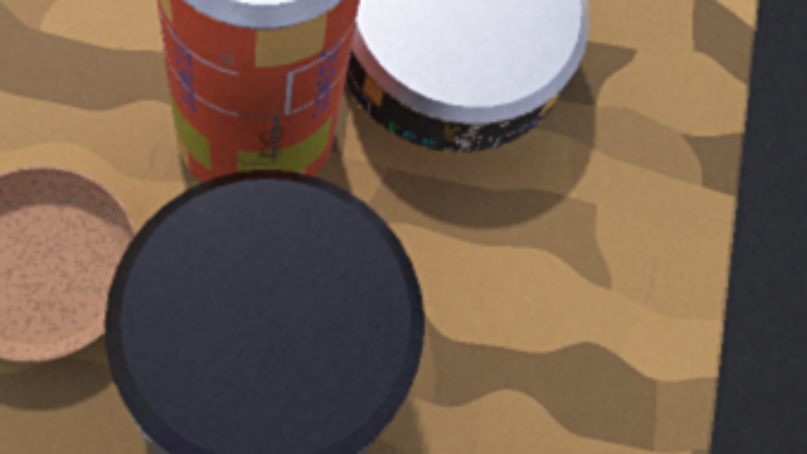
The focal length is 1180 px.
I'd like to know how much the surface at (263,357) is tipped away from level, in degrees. 0 deg
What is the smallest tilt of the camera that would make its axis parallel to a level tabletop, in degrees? 71 deg
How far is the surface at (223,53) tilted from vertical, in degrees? 0 deg
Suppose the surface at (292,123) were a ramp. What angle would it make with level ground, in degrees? 90 deg
